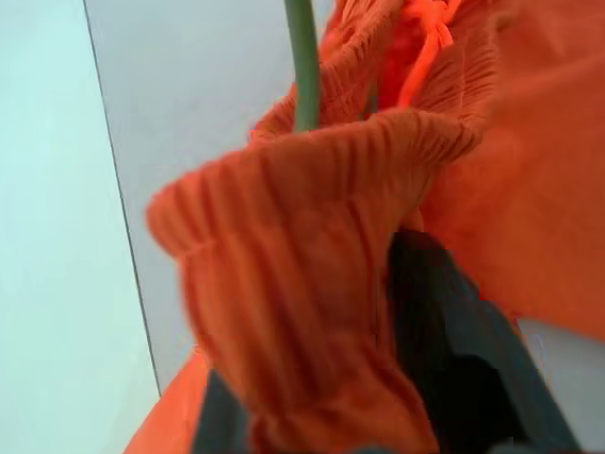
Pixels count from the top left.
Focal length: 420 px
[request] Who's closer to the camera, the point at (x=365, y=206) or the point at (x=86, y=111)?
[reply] point at (x=365, y=206)
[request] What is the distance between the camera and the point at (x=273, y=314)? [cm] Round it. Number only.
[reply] 7
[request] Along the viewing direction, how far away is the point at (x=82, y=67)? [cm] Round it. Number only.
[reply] 36
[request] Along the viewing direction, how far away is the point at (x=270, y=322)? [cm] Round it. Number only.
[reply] 7
